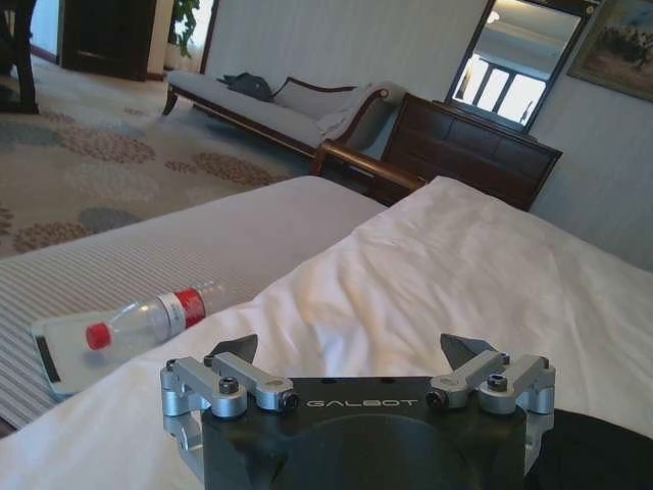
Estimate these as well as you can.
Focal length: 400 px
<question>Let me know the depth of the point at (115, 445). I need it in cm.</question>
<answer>24.2</answer>
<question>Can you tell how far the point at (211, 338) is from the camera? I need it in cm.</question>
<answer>36.2</answer>
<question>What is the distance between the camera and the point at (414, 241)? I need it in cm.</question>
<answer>80.6</answer>
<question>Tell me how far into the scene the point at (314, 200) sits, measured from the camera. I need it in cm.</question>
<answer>135.9</answer>
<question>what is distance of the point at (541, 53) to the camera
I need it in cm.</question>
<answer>281.9</answer>
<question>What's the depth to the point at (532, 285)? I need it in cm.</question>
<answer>78.6</answer>
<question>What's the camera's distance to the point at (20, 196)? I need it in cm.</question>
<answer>157.7</answer>
